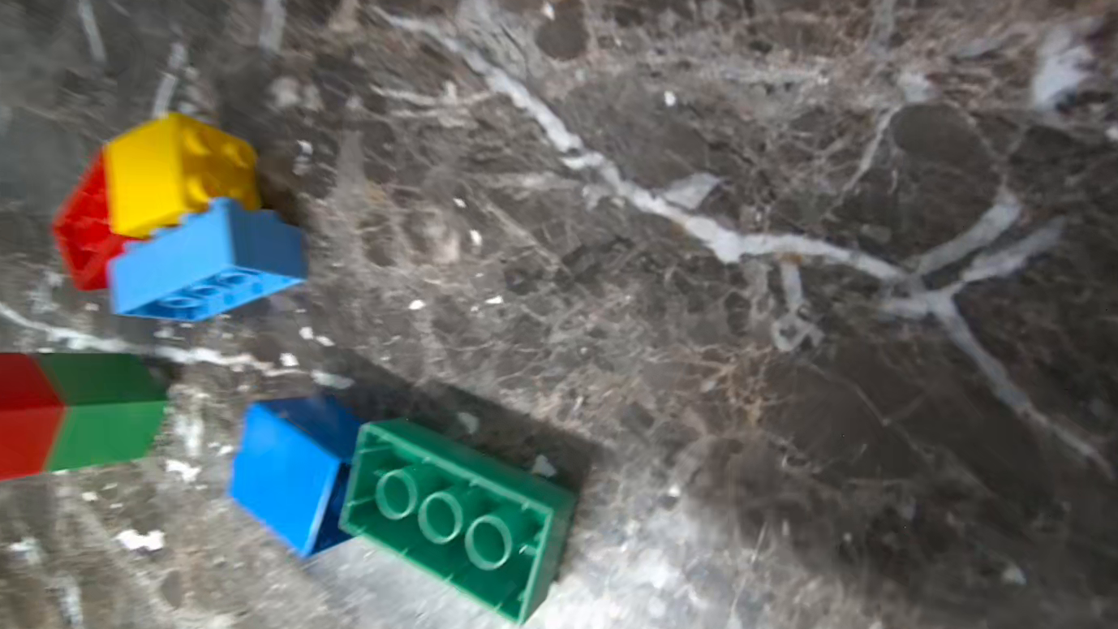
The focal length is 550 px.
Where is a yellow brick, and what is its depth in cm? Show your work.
Position in the image: (175, 165)
Endpoints: (108, 188), (254, 151)
Size in the image = sqrt((254 - 108)**2 + (188 - 151)**2) = 151 px
Real size ~ 5.3 cm
Depth = focal length * real size / size in the image = 550 * 5.3 / 151 = 19.3 cm
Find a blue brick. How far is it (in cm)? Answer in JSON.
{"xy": [230, 256], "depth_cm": 17.6}
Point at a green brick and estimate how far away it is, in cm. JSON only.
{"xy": [110, 391], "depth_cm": 22.2}
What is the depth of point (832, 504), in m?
0.13
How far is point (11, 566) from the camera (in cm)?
30.0
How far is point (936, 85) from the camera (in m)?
0.12
